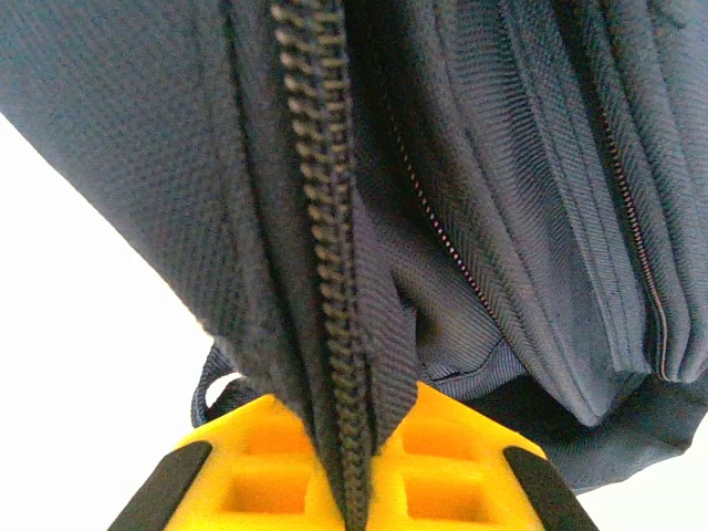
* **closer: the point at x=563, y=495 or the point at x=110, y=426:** the point at x=563, y=495
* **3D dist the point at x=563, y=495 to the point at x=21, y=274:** 5.2 in
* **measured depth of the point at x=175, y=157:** 2.1 in
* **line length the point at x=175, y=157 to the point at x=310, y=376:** 1.4 in
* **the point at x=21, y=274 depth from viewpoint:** 4.5 in
